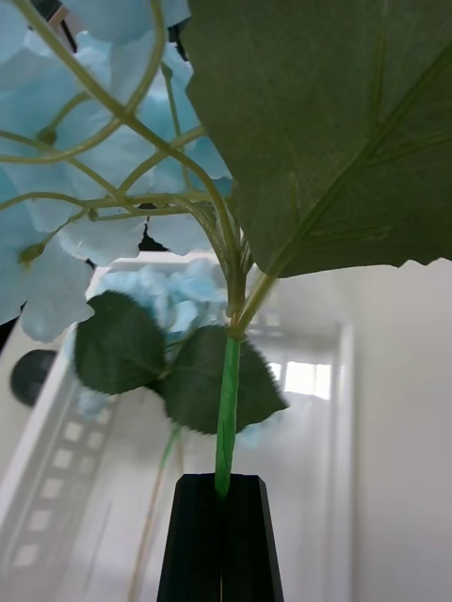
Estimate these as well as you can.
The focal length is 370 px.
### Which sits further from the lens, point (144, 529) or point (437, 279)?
Point (437, 279)

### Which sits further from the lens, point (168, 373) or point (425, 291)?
Point (425, 291)

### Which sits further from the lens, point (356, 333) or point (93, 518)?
Point (356, 333)

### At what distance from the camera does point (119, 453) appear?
Approx. 39 cm

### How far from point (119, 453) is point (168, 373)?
Approx. 16 cm

